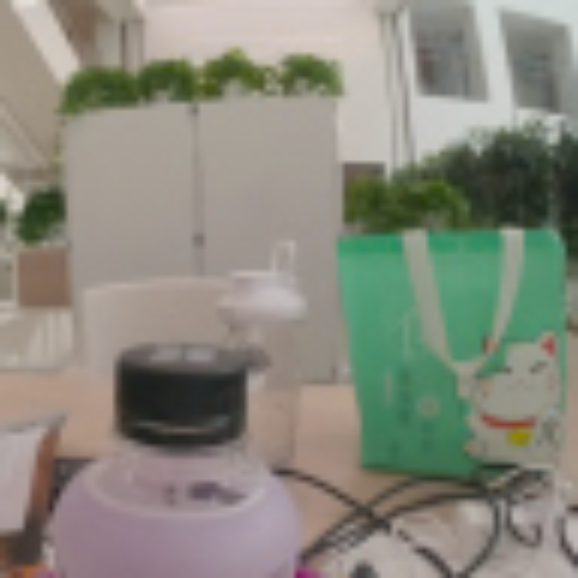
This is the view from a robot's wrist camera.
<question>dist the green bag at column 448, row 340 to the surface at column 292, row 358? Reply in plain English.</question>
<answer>roughly 16 cm</answer>
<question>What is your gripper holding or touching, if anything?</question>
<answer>No gripper is visible</answer>
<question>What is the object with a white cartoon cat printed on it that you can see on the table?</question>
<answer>A tote bag</answer>
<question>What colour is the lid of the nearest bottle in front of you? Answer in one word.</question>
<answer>Black</answer>
